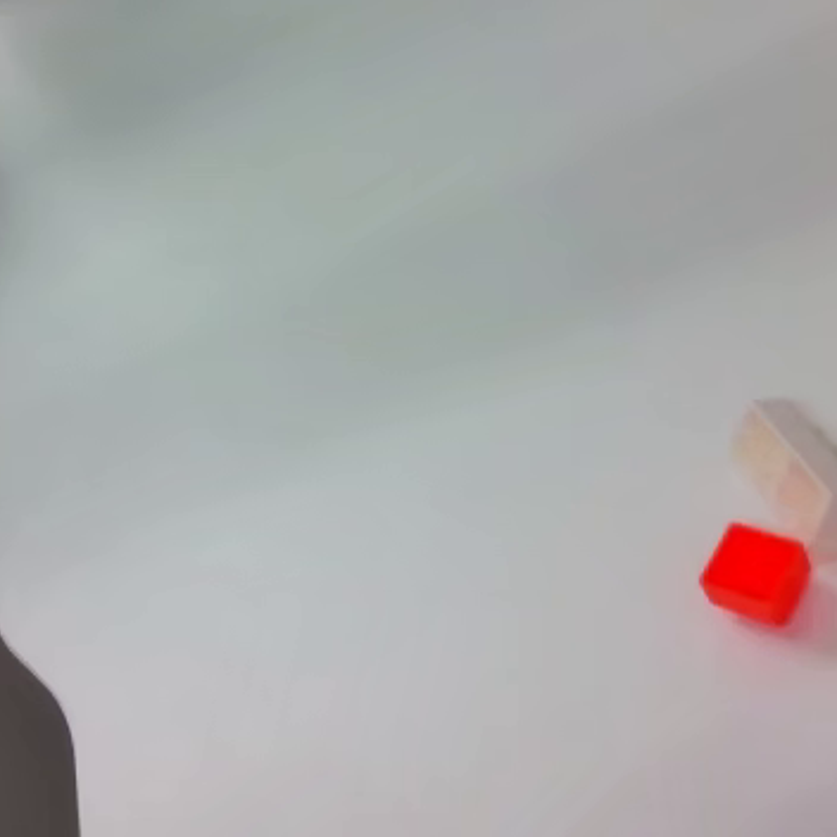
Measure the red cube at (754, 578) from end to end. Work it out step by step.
Physical span ≈ 1.8 cm
Edges: (740, 614), (772, 535)
Span in pixels = √((772 - 740)² + (614 - 535)²) = 85 px
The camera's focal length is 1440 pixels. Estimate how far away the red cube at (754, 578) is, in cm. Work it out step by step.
Depth = focal length · physical span / span in pixels = 1440 · 1.8 / 85 = 30.5 cm
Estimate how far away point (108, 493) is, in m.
0.427
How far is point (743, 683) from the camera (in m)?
0.293
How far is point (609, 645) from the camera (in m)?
0.313
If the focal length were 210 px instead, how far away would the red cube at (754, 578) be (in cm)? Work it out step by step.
Depth = focal length · physical span / span in pixels = 210 · 1.8 / 85 = 4.4 cm
